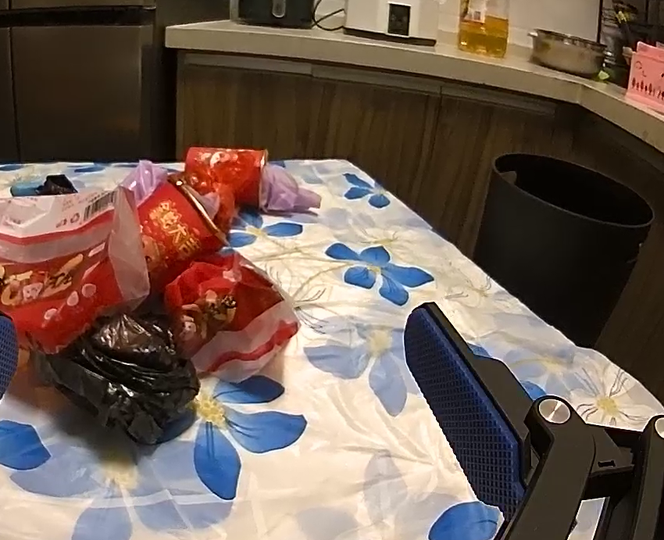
<question>The red wrapper located at <225, 309> and the purple bag located at <287, 193>: distance? Measure in centimetres.</question>
<answer>24.9 centimetres.</answer>
<question>Is the purple bag located at <287, 193> at a shallower depth than the red wrapper located at <225, 309>? Return a boolean.</question>
<answer>False</answer>
<question>Less than 35 centimetres from the camera: is that where the flowered tablecloth located at <295, 504> is? Return a boolean.</question>
<answer>True</answer>
<question>Check whether the red paper cup located at <179, 223> lies at a greater depth than the crumpled black bag located at <132, 373>. Return a boolean.</question>
<answer>True</answer>
<question>How far away does the spot at <353, 112> sit from the point where this was shot? Measure in centimetres.</question>
<answer>101.3 centimetres.</answer>
<question>Range to the spot at <80, 345>? Measure in centimetres.</question>
<answer>21.1 centimetres.</answer>
